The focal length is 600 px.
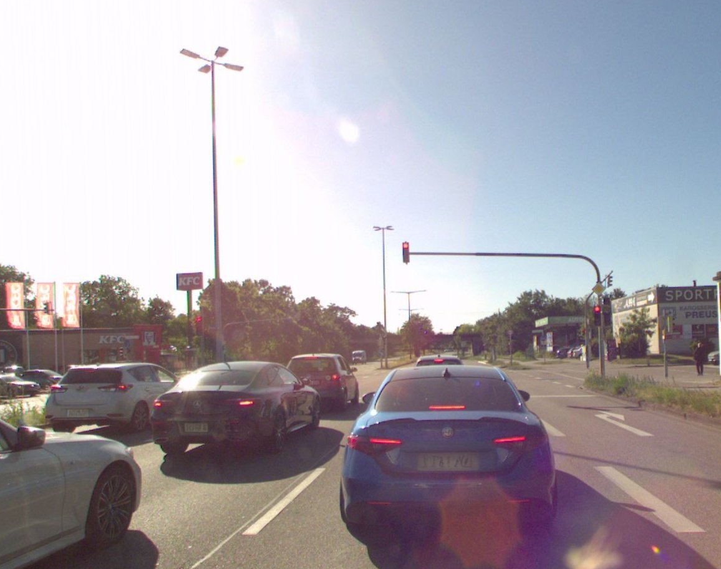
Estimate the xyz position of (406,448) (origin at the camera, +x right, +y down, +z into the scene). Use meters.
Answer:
(0.38, 1.27, 4.63)

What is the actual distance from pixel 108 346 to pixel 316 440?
242 ft

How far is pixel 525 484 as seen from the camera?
435 cm

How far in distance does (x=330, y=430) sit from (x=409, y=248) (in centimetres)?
1386

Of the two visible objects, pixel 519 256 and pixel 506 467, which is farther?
pixel 519 256

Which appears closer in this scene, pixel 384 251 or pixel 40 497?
pixel 40 497

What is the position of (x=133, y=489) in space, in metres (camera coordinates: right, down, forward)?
(-1.92, 1.77, 5.39)

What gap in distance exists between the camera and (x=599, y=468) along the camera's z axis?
725cm

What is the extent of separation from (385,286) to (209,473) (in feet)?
180

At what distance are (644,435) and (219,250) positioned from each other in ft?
68.5

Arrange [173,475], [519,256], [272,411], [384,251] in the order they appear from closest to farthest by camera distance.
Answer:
1. [173,475]
2. [272,411]
3. [519,256]
4. [384,251]

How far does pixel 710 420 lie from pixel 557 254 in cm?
1335

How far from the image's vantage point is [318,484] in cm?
702

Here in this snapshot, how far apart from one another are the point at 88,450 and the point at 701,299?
187ft

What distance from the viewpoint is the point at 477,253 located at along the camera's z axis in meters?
24.6

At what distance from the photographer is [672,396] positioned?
1429 centimetres

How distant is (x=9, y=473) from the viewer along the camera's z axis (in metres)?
4.00

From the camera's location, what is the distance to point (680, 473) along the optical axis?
22.5ft

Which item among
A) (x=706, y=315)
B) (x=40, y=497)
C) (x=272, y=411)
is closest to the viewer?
(x=40, y=497)

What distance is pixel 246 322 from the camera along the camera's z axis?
7430 cm

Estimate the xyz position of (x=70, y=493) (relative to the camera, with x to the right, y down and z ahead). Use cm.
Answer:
(-206, 150, 456)

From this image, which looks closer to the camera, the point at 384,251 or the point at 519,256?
the point at 519,256

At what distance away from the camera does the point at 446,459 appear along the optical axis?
4537mm
